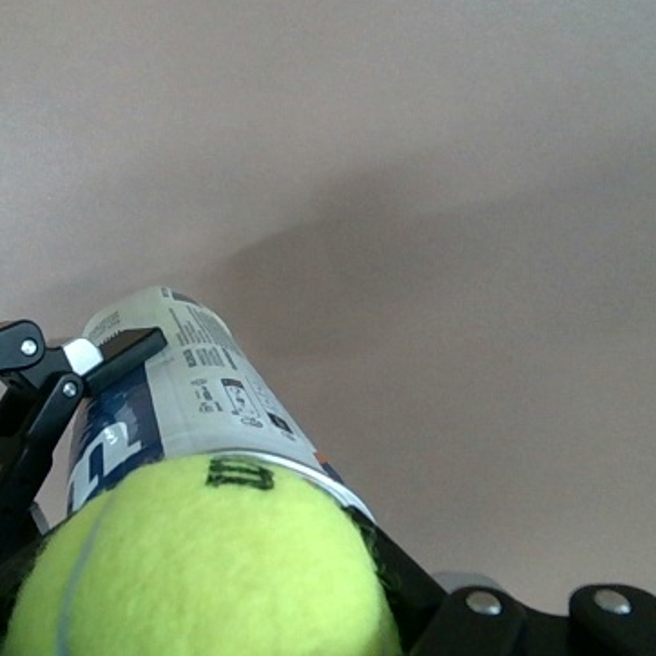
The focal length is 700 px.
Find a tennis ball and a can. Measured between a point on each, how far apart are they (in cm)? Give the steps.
Tennis ball: pixel (211, 580), depth ≈ 10.1 cm
Can: pixel (198, 399), depth ≈ 18.3 cm
Gap in the image plane ≈ 1.5 cm
Depth gap = 18.3 - 10.1 = 8.2 cm
Straight-line distance = sqrt(gap in the image plane^2 + depth gap^2) = sqrt(1.5^2 + 8.2^2) = 8.3 cm
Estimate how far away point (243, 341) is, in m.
0.39
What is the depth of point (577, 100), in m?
0.33
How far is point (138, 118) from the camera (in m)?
0.37
